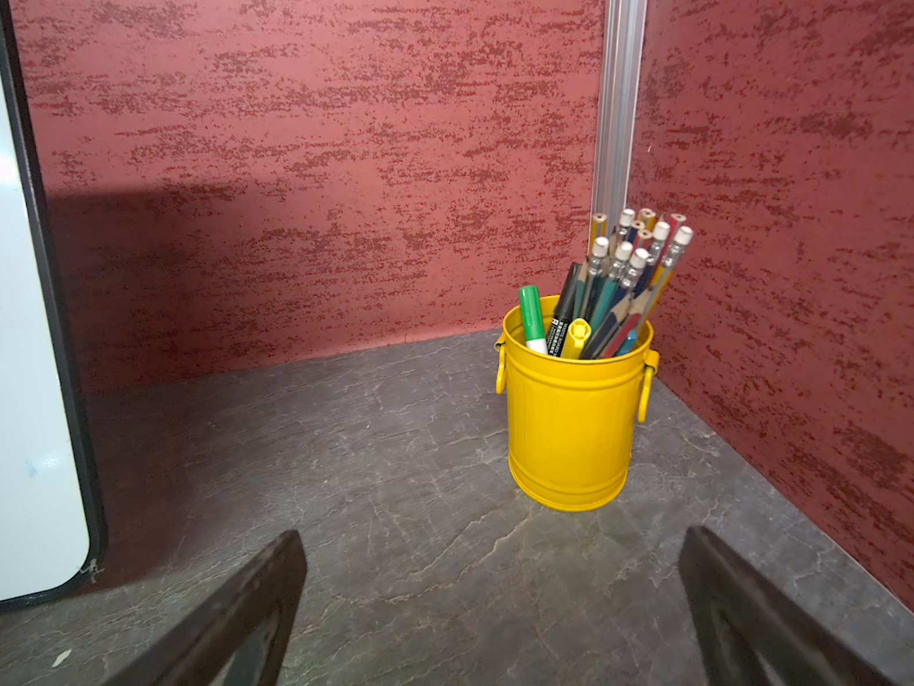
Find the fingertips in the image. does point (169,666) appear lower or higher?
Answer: lower
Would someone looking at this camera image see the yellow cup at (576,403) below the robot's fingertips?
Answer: no
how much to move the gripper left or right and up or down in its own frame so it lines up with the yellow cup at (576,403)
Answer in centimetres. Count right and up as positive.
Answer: (5.1, -4.8)
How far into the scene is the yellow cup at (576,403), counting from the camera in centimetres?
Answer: 22.9
